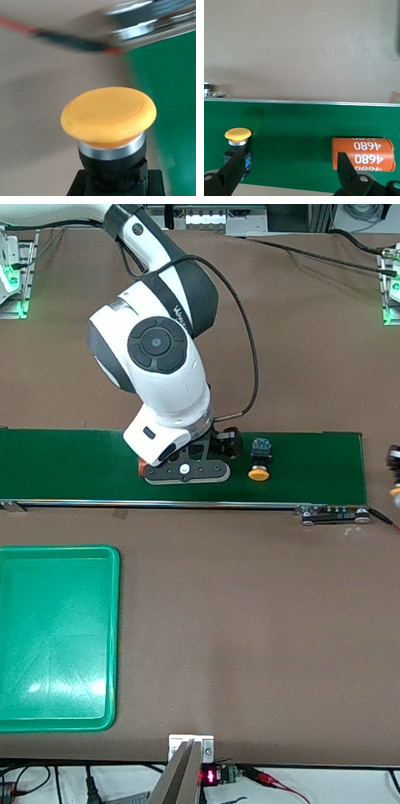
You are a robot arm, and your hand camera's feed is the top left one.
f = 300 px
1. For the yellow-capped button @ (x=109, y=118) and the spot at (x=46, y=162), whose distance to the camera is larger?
the spot at (x=46, y=162)
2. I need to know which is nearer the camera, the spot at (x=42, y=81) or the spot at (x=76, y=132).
the spot at (x=76, y=132)
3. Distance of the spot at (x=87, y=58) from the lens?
265mm
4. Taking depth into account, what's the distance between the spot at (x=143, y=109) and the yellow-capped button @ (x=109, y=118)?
14mm
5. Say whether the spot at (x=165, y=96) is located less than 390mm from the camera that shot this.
yes
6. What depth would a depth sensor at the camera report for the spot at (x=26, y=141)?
299mm
